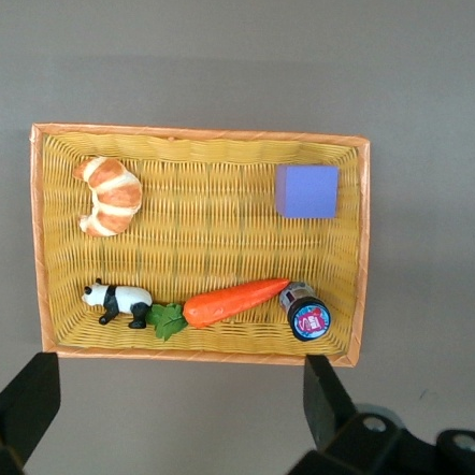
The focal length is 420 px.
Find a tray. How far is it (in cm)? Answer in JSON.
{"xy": [207, 230], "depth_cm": 55.3}
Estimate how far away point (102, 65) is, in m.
0.529
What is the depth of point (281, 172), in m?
0.511
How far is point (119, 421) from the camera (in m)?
0.596
